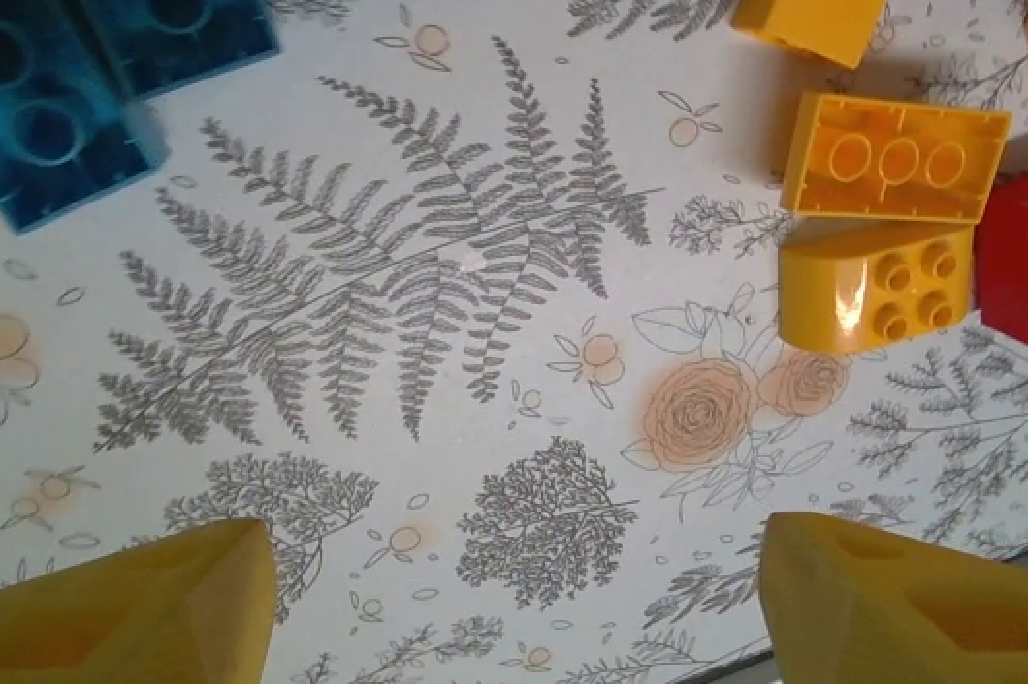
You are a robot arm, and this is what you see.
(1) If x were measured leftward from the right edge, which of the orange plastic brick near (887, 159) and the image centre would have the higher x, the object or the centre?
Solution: The centre
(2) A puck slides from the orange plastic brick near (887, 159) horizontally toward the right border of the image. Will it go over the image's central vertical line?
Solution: No
